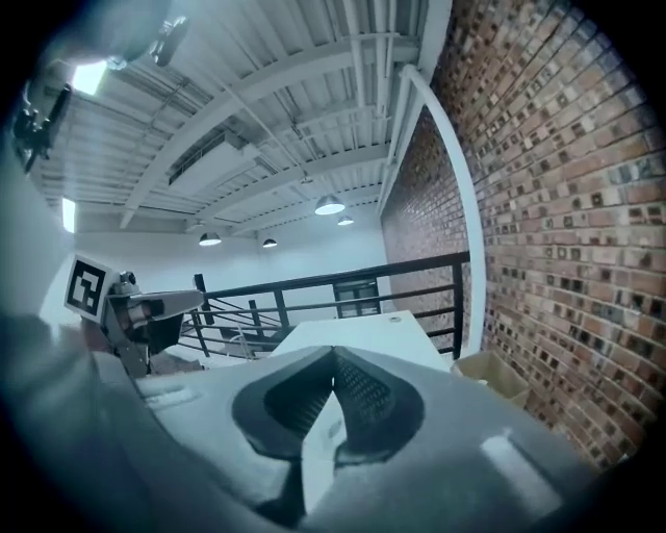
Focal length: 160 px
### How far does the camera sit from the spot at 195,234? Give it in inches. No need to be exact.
Estimated at 144 in.

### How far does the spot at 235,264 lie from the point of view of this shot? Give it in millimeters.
The camera is 5013 mm from the spot at 235,264.

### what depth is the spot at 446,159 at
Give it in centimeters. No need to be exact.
That's 102 cm.

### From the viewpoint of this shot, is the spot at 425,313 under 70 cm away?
no

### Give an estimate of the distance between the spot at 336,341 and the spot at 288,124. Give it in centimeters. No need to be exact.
241 cm

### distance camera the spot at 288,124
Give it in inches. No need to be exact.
I'd say 61 in.

